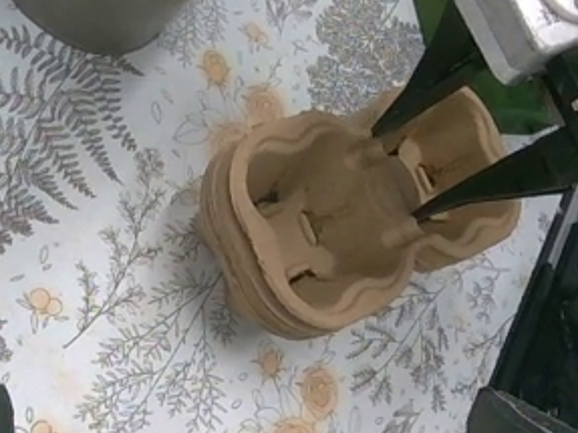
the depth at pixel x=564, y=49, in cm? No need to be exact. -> Maybe 26 centimeters.
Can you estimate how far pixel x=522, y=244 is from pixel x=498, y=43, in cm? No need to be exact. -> It comes to 37 centimeters.
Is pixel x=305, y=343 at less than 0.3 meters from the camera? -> No.
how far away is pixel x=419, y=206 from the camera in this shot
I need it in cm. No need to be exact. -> Looks like 42 centimeters.
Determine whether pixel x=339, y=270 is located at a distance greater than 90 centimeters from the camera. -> No.
